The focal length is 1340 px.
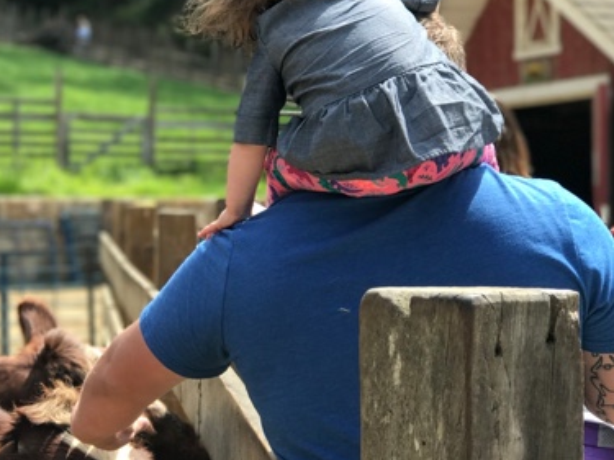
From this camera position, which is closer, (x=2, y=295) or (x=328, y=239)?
(x=328, y=239)

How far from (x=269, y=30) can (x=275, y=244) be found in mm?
359

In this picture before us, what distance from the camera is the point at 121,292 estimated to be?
297 inches

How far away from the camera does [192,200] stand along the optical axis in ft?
68.4

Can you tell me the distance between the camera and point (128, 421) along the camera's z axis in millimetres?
2298

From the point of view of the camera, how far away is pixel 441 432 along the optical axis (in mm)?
1535

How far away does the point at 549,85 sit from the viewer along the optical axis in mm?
16261

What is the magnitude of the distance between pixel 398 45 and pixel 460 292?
2.09 feet

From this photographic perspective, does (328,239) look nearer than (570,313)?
No

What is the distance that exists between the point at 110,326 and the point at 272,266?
20.8 ft

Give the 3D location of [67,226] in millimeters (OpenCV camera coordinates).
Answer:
(-4033, -57, 22482)

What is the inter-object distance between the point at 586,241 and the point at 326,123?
44 centimetres

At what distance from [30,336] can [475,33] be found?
14.4 metres

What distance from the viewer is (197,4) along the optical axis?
240cm

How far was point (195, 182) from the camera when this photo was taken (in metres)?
30.7

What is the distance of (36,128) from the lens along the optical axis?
3303cm

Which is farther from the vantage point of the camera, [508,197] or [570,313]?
[508,197]

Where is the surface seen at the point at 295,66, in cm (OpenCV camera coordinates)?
(-2, -26, 211)

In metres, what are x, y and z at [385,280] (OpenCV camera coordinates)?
(0.12, 0.08, 2.04)

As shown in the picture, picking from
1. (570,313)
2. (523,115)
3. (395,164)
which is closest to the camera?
(570,313)

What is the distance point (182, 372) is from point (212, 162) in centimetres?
3125

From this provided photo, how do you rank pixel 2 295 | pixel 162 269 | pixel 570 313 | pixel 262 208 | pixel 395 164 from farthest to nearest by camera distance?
pixel 2 295 → pixel 162 269 → pixel 262 208 → pixel 395 164 → pixel 570 313

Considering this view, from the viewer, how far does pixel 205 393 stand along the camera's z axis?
351 centimetres
